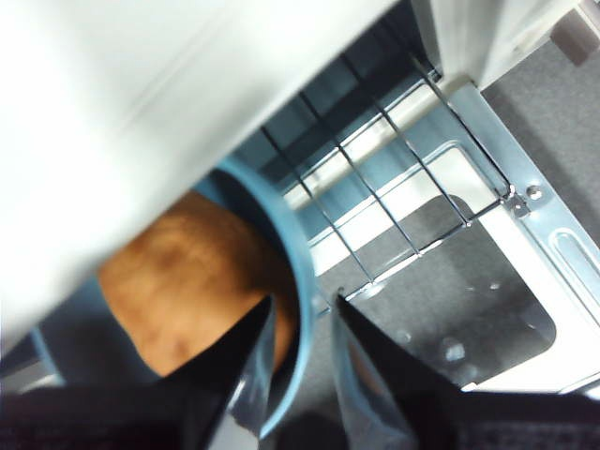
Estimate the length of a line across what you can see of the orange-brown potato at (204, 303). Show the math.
Real size ~ 6.0 cm
Edges: (141, 357), (271, 248)
Size in the image = sqrt((271 - 141)**2 + (357 - 248)**2) = 170 px
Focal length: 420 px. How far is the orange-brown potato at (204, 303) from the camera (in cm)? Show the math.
Depth = focal length * real size / size in the image = 420 * 6.0 / 170 = 14.8 cm
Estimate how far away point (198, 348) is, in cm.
13.9
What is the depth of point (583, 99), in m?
0.219
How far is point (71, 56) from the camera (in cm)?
7.0
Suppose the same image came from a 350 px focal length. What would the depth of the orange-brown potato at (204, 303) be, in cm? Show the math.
Depth = focal length * real size / size in the image = 350 * 6.0 / 170 = 12.4 cm
